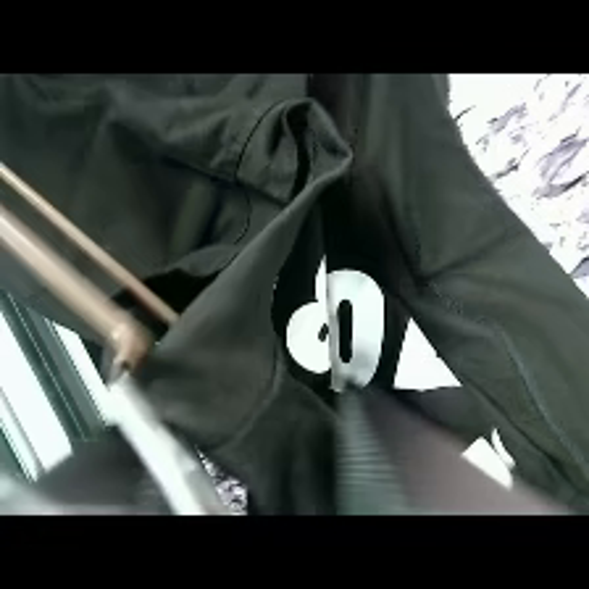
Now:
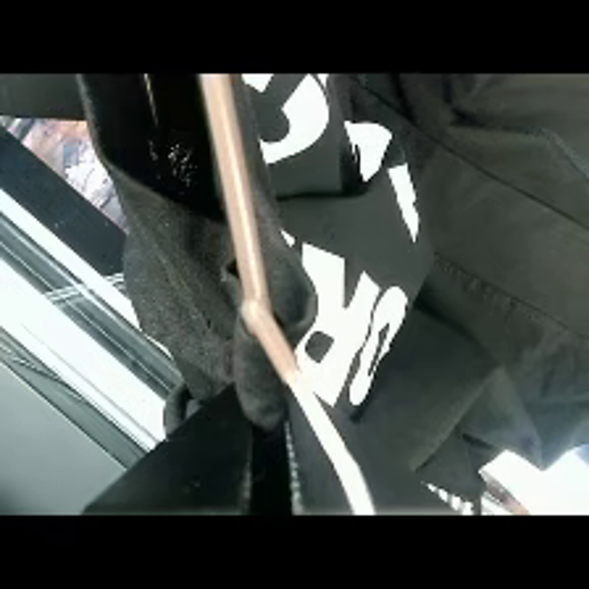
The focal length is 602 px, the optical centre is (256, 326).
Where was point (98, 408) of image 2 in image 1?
[0, 421]
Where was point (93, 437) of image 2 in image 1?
out of view
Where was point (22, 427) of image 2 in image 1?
out of view
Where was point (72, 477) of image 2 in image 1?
out of view
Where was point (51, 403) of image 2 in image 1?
out of view
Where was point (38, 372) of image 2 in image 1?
out of view
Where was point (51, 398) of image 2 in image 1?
out of view
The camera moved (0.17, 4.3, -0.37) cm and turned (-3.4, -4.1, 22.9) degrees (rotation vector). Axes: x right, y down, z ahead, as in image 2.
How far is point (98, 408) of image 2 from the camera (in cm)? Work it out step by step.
Match in image 1: (0, 421)
Lens distortion: small
Without the rotation = (0, 421) rotated by (3.4, 4.1, -22.9) degrees = (99, 464)
Parallax in y = 464 - 408 = 56 px
Pixels from centre = 464 - 326 = 138 px
Depth = (focal length * move down - pixels from centre * move ahead) / parallax = (602 * 4.3 - 138 * (-0.37)) / 56 = (2588.6 - (-51.06)) / 56 = 2639.66 / 56 = 47.1 cm
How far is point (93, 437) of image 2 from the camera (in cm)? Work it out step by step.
Match in image 1: out of view, so can't triangulate
Estimated depth ≈ 45.8 cm
